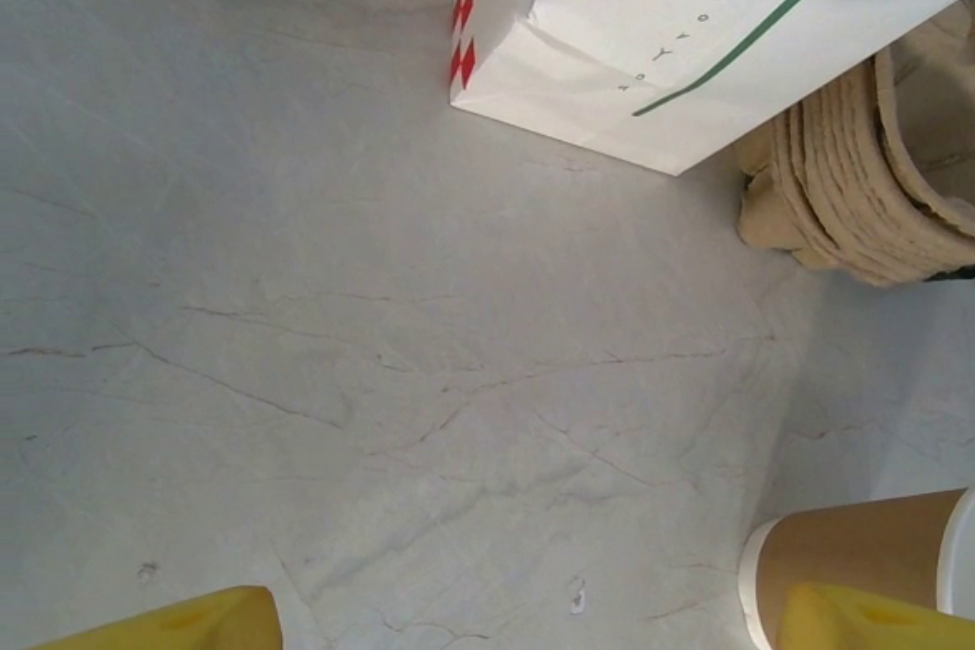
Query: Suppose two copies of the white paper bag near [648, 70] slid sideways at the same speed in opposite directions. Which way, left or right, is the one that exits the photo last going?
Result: left
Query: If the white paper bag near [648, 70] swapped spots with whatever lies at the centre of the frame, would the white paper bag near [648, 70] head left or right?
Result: left
